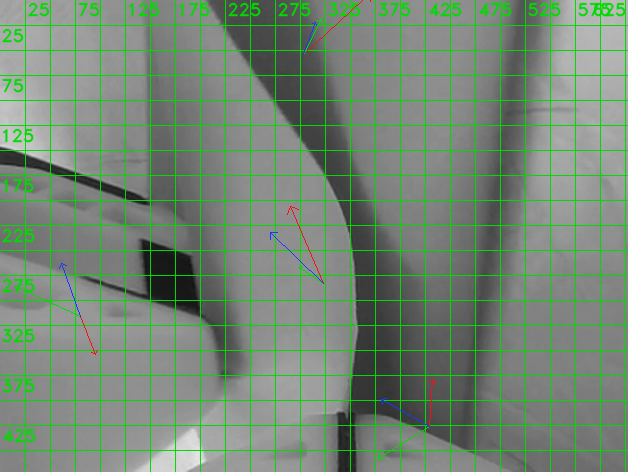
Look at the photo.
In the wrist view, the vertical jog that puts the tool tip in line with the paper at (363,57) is 5.2 centimeters up.
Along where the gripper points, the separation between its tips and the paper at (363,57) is 1.8 centimeters.
